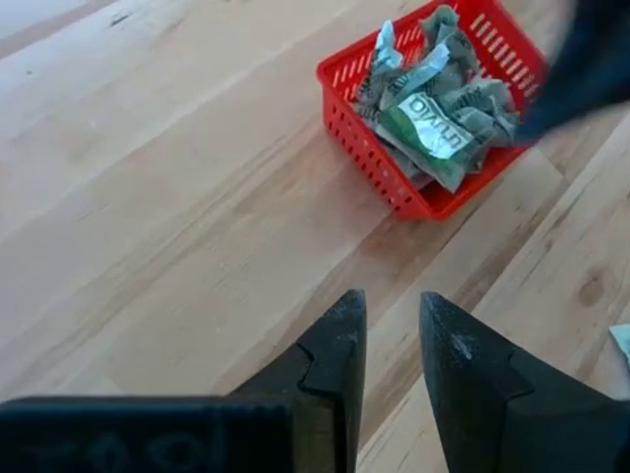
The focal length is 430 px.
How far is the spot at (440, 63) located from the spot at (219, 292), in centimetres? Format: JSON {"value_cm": 19.5}
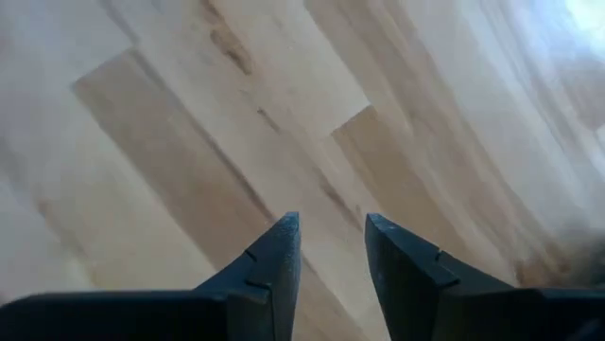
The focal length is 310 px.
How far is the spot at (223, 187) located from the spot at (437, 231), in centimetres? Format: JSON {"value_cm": 13.7}
